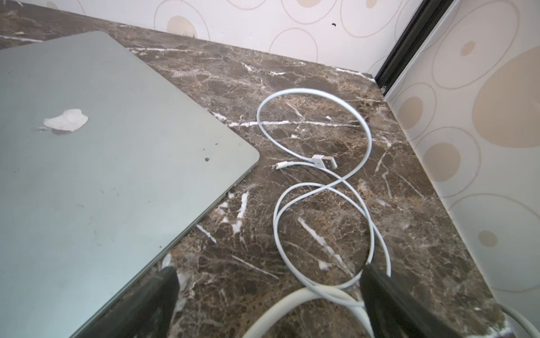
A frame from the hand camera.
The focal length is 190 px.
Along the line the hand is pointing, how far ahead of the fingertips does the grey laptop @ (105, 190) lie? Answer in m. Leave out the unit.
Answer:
0.062
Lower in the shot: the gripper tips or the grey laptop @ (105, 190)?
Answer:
the gripper tips
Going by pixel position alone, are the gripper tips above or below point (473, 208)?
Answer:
below
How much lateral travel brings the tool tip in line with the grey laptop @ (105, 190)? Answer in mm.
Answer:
130 left
